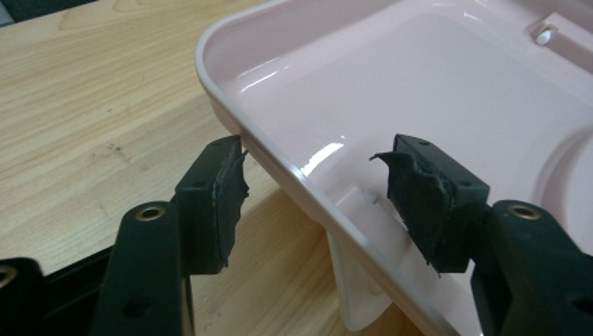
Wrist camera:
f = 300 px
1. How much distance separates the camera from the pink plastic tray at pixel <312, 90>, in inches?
6.5
